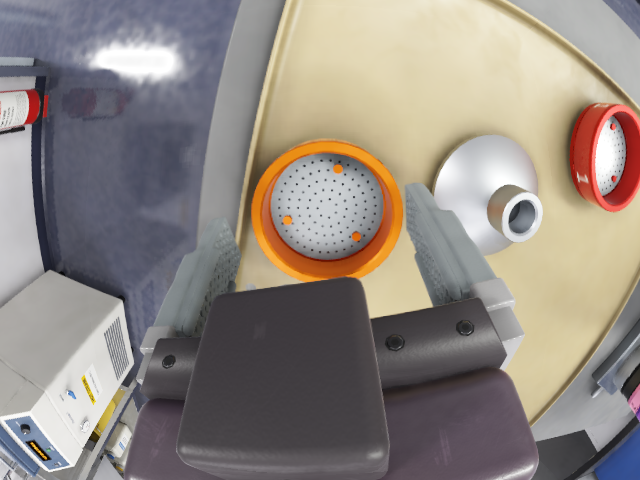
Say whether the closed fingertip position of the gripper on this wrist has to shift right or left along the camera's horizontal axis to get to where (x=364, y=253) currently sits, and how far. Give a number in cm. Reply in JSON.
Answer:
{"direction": "right", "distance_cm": 3.1}

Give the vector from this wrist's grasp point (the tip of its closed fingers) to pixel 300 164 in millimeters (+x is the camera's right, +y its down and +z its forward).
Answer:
(-11, -37, 24)

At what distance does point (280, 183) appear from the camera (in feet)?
0.614

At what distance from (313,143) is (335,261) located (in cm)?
8.5

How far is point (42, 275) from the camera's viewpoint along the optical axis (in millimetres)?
1061

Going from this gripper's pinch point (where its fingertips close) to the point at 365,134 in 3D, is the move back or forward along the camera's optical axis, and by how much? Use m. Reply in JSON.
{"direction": "forward", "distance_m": 0.025}

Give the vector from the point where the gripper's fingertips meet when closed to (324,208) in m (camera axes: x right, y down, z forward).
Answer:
(0.004, -0.011, 0.035)

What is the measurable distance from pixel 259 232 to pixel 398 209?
0.084 metres

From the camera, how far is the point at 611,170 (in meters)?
0.170

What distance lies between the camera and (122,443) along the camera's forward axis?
130.0 centimetres

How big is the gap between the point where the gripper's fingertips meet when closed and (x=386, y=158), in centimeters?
7.0

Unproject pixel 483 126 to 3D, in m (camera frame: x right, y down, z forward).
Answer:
(0.114, -0.079, 0.176)

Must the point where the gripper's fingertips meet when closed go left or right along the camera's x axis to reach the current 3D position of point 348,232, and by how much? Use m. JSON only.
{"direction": "right", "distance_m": 0.020}

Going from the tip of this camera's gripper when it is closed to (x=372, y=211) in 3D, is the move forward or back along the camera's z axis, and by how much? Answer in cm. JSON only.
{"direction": "forward", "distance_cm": 3.5}

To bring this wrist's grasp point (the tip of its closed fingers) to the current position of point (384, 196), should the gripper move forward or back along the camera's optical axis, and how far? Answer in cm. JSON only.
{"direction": "forward", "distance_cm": 3.1}

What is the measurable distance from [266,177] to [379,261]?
0.085m

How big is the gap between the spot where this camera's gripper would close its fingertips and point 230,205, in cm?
8.1

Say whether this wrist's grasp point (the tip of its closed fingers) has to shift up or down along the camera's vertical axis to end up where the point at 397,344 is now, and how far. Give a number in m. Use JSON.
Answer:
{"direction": "down", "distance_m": 0.034}

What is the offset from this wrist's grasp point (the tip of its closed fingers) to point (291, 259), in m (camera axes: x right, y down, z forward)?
(-0.017, 0.022, 0.036)

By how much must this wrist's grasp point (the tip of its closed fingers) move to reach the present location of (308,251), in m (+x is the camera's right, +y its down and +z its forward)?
(-0.007, 0.018, 0.047)
